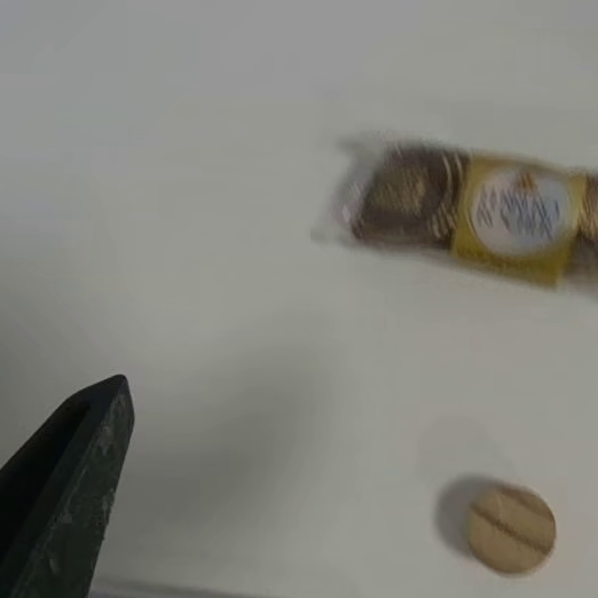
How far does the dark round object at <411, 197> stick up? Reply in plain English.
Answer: It's 0.031 m tall.
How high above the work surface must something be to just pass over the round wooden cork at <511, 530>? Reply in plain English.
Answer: It reaches 0.021 m.
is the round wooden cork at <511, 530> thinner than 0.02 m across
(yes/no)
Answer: No.
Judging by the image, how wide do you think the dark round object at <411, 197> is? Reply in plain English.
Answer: It measures about 0.035 m.
